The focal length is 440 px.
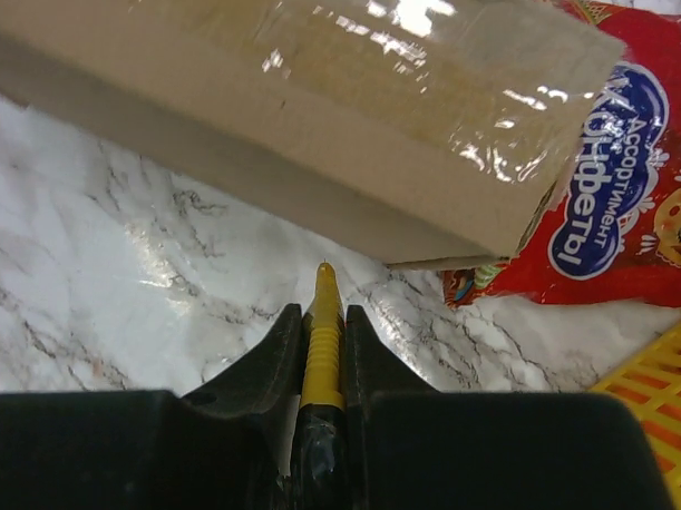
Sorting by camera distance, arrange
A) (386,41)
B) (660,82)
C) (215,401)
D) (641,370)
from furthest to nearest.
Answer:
(641,370)
(660,82)
(386,41)
(215,401)

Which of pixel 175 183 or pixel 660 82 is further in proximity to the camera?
pixel 175 183

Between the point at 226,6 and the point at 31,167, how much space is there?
0.790ft

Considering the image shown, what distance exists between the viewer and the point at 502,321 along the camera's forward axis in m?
0.305

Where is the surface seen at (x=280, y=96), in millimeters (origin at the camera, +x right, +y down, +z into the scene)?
(-17, -44, 123)

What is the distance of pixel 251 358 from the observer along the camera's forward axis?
0.099m

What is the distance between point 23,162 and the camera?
0.287 meters

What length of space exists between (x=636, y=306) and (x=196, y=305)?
0.311m

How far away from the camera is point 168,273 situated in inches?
11.47

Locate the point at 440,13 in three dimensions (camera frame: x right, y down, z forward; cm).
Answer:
(2.8, -6.6, 11.9)

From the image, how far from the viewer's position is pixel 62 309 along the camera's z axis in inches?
11.29

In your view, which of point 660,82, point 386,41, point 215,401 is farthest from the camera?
point 660,82

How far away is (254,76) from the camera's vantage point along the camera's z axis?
0.121 meters

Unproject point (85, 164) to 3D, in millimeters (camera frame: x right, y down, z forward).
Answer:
(-169, -60, 289)

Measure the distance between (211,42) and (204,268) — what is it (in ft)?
0.638

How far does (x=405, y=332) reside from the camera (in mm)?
300

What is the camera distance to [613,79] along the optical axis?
0.241 metres

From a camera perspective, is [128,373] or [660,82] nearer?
[660,82]

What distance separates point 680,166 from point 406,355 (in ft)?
0.662

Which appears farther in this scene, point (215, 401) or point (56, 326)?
point (56, 326)

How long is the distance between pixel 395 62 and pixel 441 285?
203mm

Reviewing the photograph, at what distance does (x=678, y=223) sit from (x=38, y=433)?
0.327 metres

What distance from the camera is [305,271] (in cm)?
29.7
